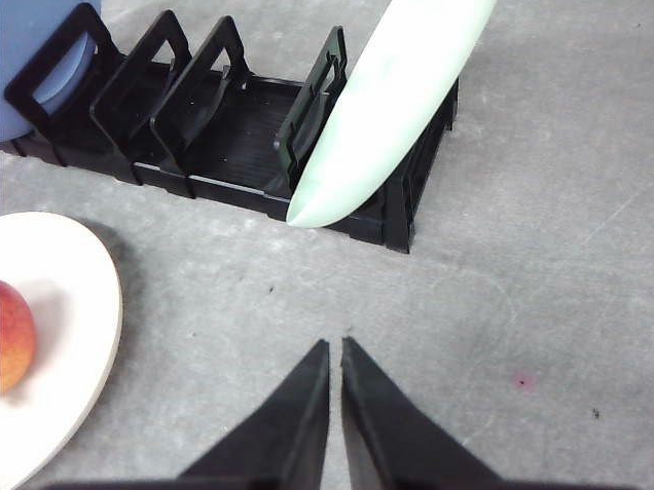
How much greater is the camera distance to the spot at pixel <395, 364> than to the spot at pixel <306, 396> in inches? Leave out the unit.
7.0

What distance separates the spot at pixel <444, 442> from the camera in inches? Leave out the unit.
3.0

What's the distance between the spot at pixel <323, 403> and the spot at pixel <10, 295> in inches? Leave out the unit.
10.9

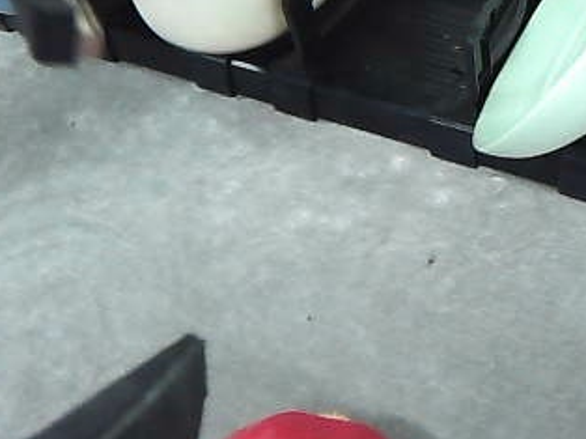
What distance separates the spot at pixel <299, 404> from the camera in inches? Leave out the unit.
13.3

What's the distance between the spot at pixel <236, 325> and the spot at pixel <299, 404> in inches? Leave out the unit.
1.9

